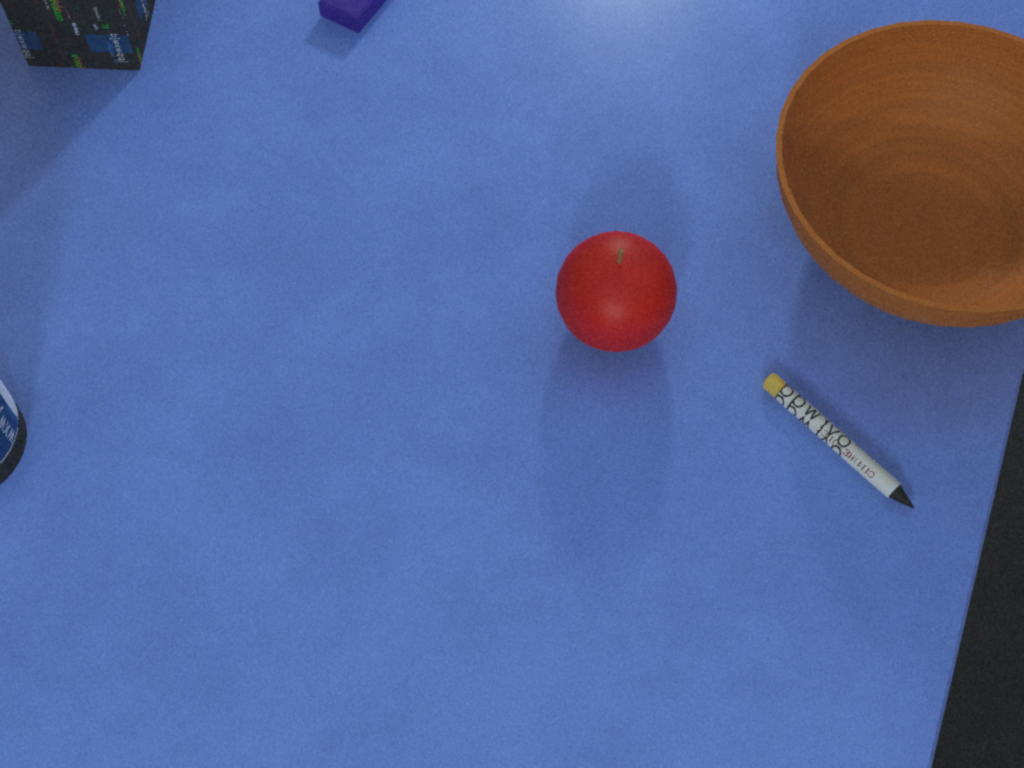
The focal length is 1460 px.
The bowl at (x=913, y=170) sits 82.1 cm from the camera.
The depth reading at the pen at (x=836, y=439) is 73.8 cm.
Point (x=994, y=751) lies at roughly 140.9 cm from the camera.
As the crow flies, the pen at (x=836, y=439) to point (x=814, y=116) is 18.4 cm.
